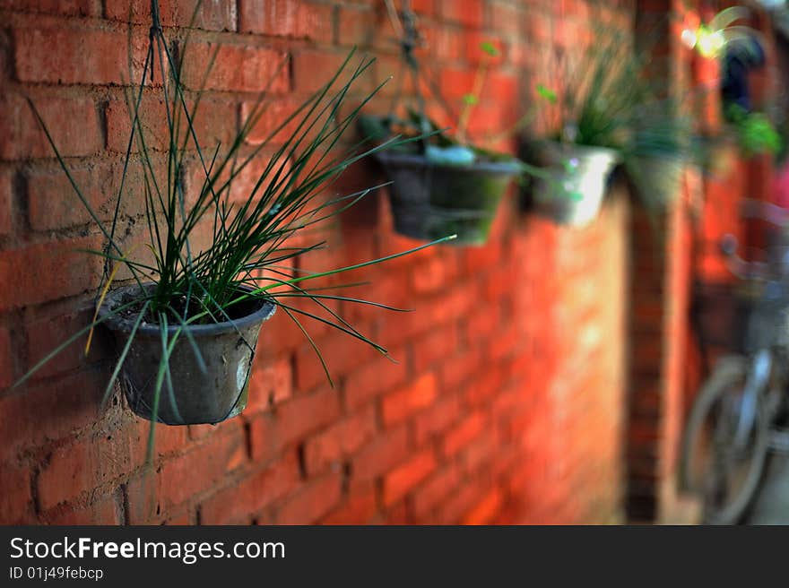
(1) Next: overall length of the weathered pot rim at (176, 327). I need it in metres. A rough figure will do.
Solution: Looks like 0.24 metres.
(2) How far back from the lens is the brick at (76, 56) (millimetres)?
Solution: Looks like 2019 millimetres.
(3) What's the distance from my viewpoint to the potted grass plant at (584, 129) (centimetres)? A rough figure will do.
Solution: It's about 331 centimetres away.
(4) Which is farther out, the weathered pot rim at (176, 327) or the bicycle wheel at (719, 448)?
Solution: The farther one is the bicycle wheel.
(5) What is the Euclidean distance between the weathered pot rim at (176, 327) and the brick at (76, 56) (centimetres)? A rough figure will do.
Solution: 41 centimetres or so.
